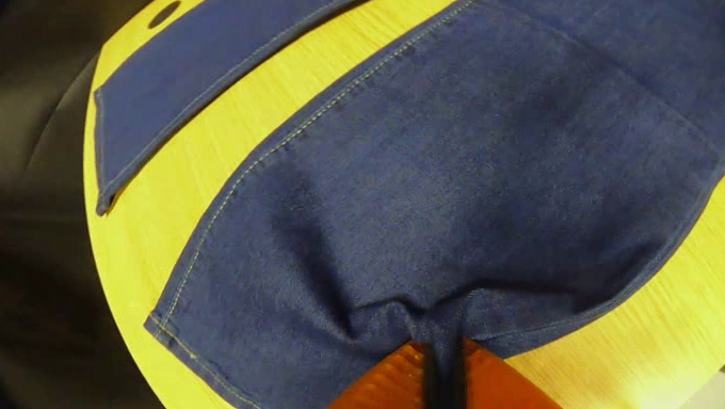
Q1. Depth order question: does pixel (209, 303) come after pixel (367, 305) going away from the camera?
A1. yes

Q2. How far apart are the yellow wooden table @ (705, 267) and pixel (536, 350) in real space, point to point? No need to be exact. Reply in plain English.
A2. The distance separating the yellow wooden table @ (705, 267) and pixel (536, 350) is roughly 10 cm.

Q3. Which of the two, pixel (431, 116) or pixel (536, 350), is further from the camera? Reply in plain English.
A3. Of pixel (431, 116) and pixel (536, 350), the one farther from the camera is pixel (431, 116).

